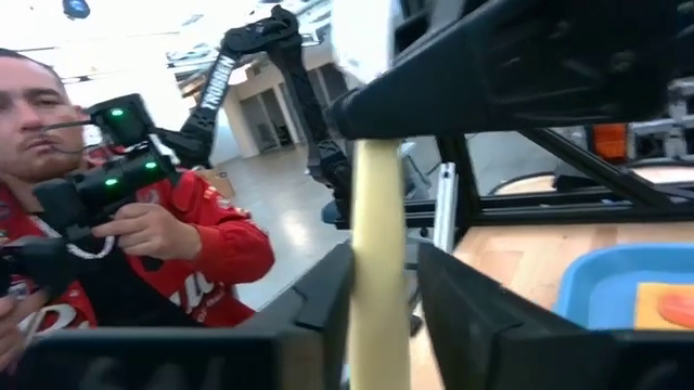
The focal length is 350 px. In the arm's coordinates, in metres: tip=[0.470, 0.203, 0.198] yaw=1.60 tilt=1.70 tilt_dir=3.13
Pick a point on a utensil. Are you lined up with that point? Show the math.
Utensil: at (377, 216)
Where the gripper would land if lowered vertically: (381, 257)
Offset right in the picture ≈ 0.003 m
Offset up in the picture ≈ -0.001 m
Picture right, in the arm's axes = (cos(yaw), sin(yaw)) = (cos(1.60), sin(1.60)) = (-0.029, 1.000)
Picture up, in the arm's axes = (-sin(yaw), cos(yaw)) = (-1.000, -0.029)
Move = offset right * picture right + offset up * picture up = 0.003 * (-0.029, 1.000) + (-0.001) * (-1.000, -0.029) = (0.001, 0.003) m
Target = tip + move = (0.470, 0.203) + (0.001, 0.003) = (0.471, 0.206) m
Distance to move = sqrt(0.001^2 + 0.003^2) = 0.003 m
Lined up (within 0.02 m)? 0.003 < 0.02, so yes
